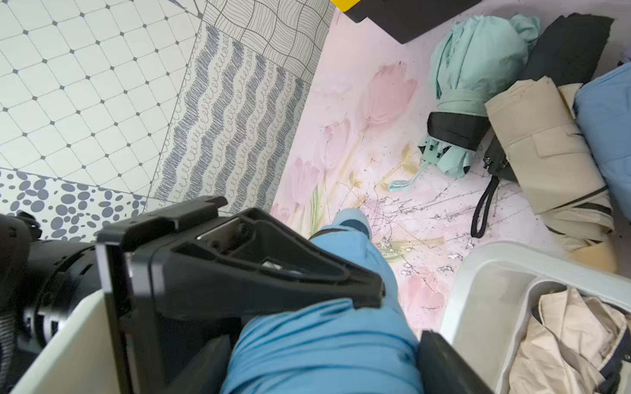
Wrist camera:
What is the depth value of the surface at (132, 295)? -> 11.0 centimetres
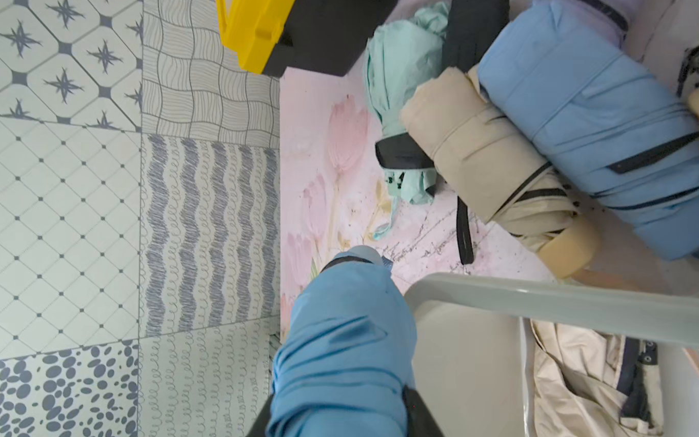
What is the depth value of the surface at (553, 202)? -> 22.2 centimetres
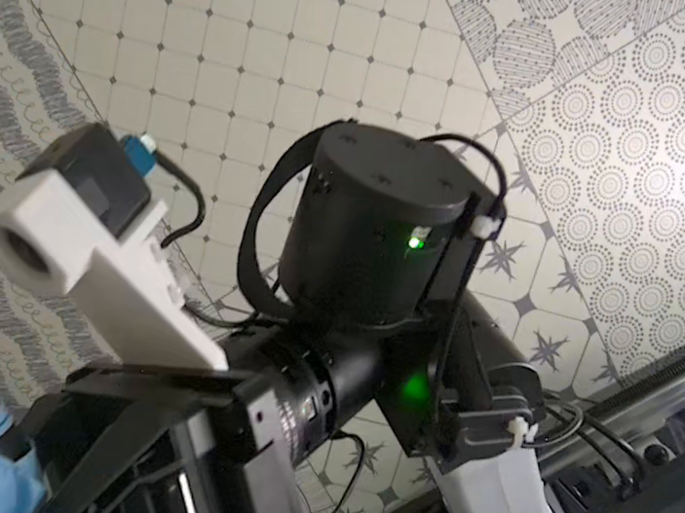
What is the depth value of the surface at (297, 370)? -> 25.9 centimetres
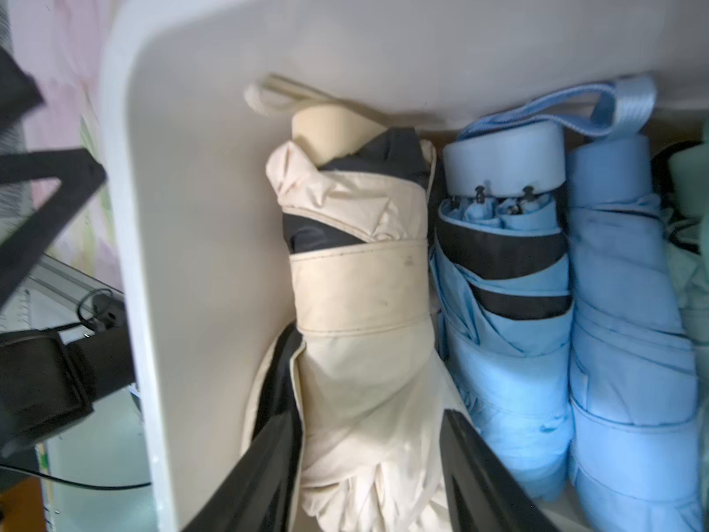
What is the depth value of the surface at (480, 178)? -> 12.4 centimetres
